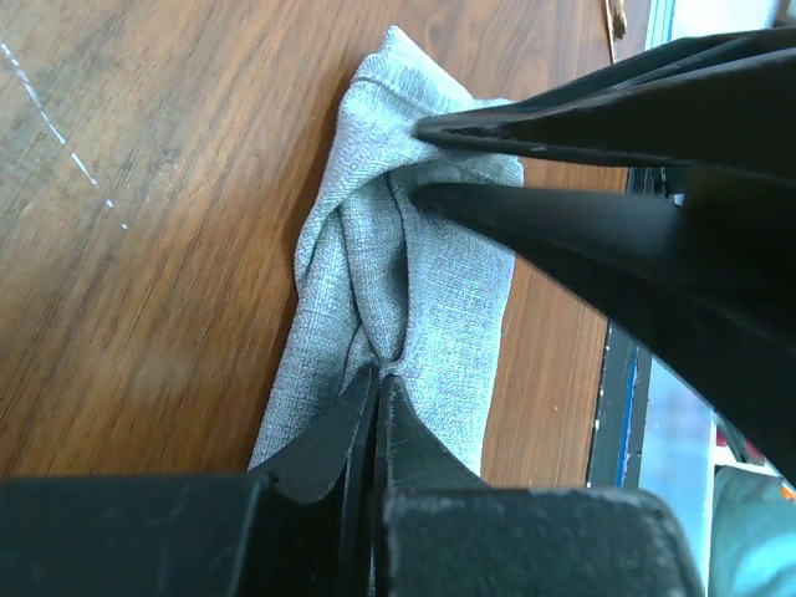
1. Which way, and how far, should the hand shift sideways to be centered on the napkin at [448, 286]? In inches, please.
0.9 to the right
2. Along the approach direction, how far must the gripper still advance to reach the napkin at [448, 286]? In inches, please.
1.2
